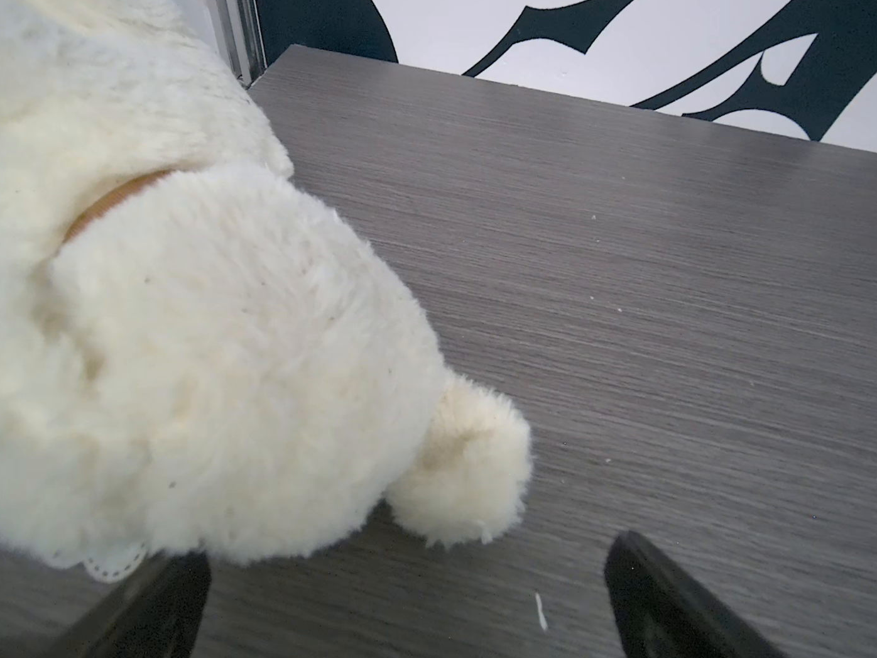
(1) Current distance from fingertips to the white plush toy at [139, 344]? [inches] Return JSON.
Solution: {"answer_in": 2.7}
